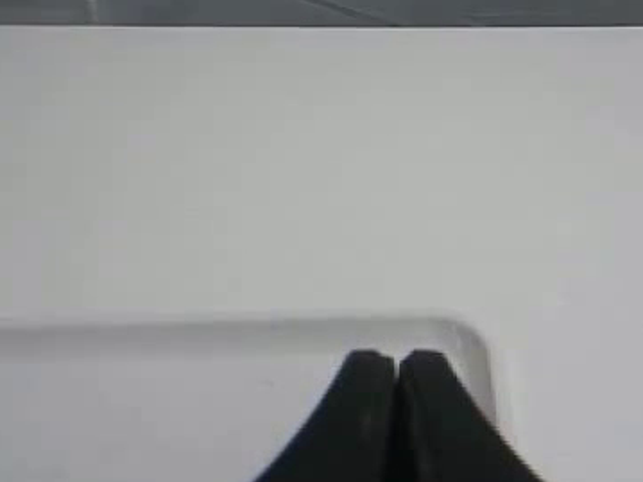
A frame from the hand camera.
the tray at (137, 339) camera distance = 0.413 metres
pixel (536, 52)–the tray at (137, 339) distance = 0.387 metres
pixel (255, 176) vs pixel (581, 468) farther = pixel (255, 176)
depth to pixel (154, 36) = 0.711 metres
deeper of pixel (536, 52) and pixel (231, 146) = pixel (536, 52)
